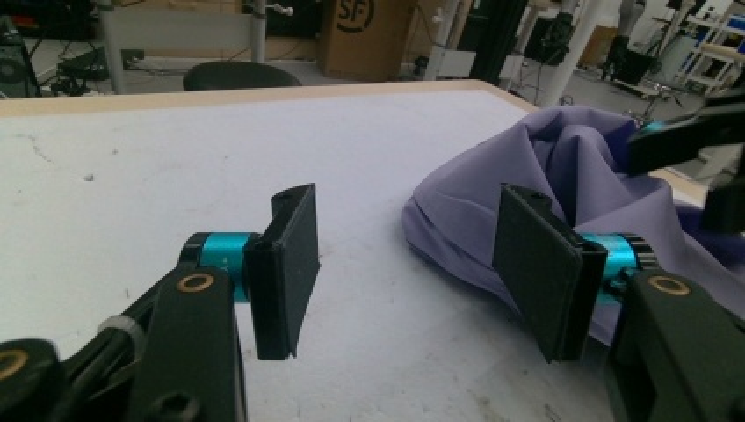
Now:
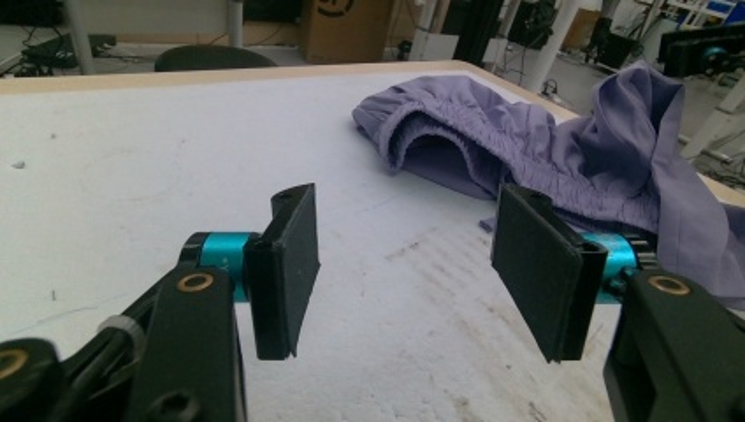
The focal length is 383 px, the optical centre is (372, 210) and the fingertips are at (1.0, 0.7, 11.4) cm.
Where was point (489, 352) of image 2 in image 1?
[508, 358]
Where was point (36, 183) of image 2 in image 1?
[104, 194]
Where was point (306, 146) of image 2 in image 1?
[337, 164]
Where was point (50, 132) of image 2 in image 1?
[111, 148]
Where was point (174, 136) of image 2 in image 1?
[218, 152]
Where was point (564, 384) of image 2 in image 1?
[578, 388]
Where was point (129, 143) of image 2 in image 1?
[179, 159]
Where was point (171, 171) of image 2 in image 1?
[217, 185]
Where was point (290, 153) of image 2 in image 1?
[323, 170]
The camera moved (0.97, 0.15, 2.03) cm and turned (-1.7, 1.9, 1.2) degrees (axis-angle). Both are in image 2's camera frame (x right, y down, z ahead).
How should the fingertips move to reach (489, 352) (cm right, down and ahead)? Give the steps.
Match in image 1: (508, 358)
Lens distortion: small, but the parallax is too slight for a reliable depth
Estimated depth ≈ 17.4 cm
Right of the camera = (x - centre x) × depth / focal length = (489 - 372) × 17.4 / 383 = 5.3 cm
Down from the camera = (y - centre y) × depth / focal length = (352 - 210) × 17.4 / 383 = 6.5 cm
Offset = (right, down, depth) - fingertips = (5.3, 6.5, 17.4) - (1.0, 0.7, 11.4) = (4.3, 5.8, 6.0) cm
Between the fingers? no
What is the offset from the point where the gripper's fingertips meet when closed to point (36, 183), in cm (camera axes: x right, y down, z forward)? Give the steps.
Match in image 1: (104, 194)
Lens distortion: small
Corrected for the turn = (104, 194) rotated by (1.7, -1.9, -1.2) degrees = (84, 188)
Disparity in x = 84 - 36 = 48 px
Pixels from centre = 84 - 372 = -288 px
Depth = (focal length × move right - pixels from centre × move ahead) / disparity = (383 × 0.97 - (-288) × 2.03) / 48 = (371.51 - (-584.64)) / 48 = 956.15 / 48 = 19.9 cm
Right of the camera ≈ -17.7 cm
Down from the camera ≈ -1.4 cm
Offset = (right, down, depth) - fingertips = (-17.7, -1.4, 19.9) - (1.0, 0.7, 11.4) = (-18.7, -2.1, 8.5) cm
Between the fingers? no
